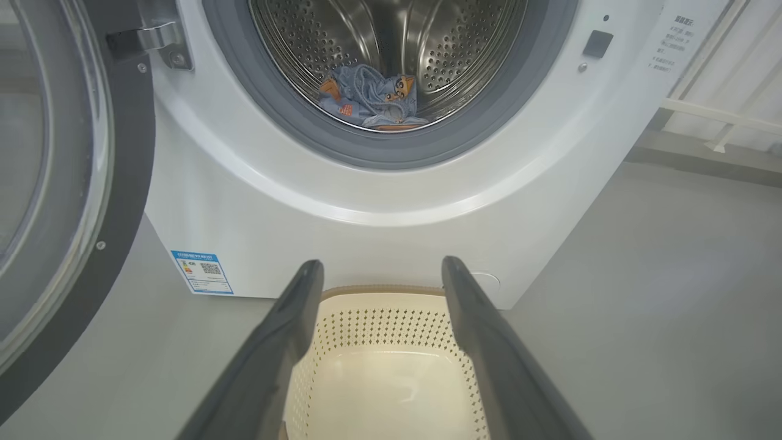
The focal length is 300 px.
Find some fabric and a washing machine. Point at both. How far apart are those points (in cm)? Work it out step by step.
Fabric: at (370, 99), depth ≈ 43.2 cm
Washing machine: at (167, 124), depth ≈ 28.8 cm
Gap across the image ≈ 20.5 cm
Depth gap = 43.2 - 28.8 = 14.4 cm
Distance = sqrt(gap across the image^2 + depth gap^2) = sqrt(20.5^2 + 14.4^2) = 25.1 cm
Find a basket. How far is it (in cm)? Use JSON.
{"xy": [383, 385], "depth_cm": 44.2}
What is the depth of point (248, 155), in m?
0.332
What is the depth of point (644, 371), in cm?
50.5
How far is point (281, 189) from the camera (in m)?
0.360
